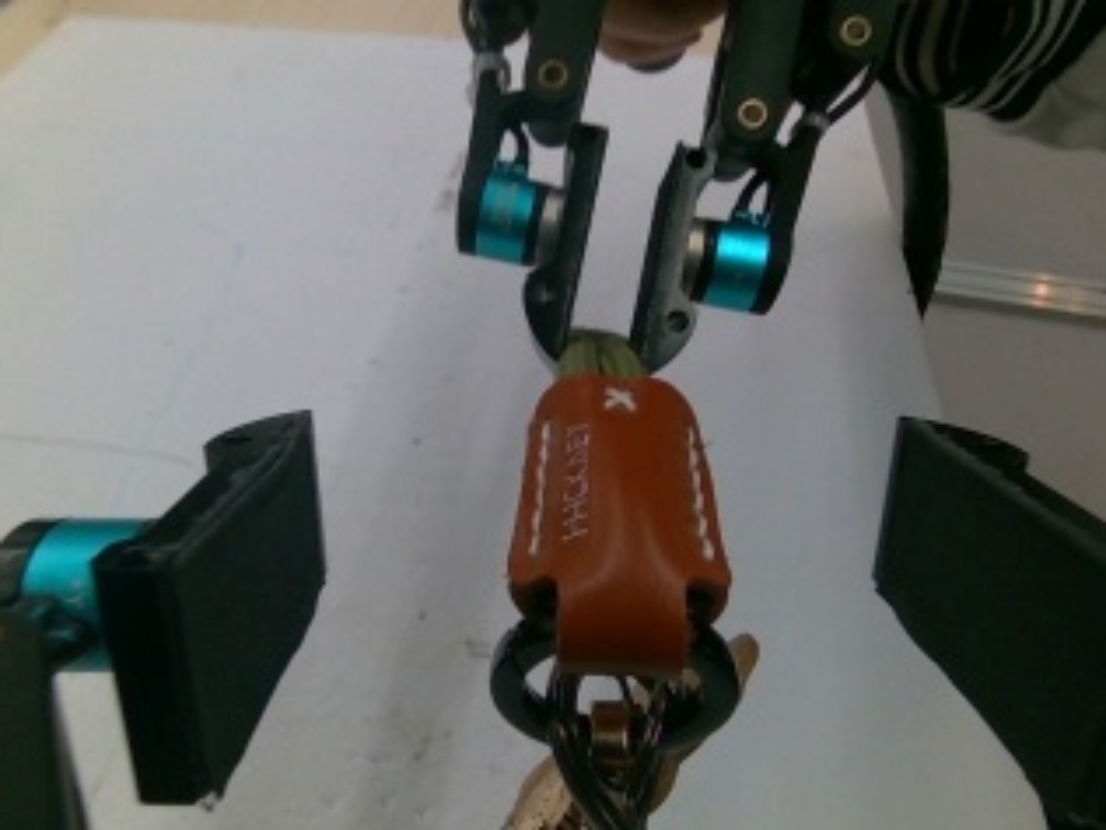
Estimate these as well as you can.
For a two-finger grasp, how wide is the brown leather key strap at pixel (x=621, y=569)? 2.2 cm
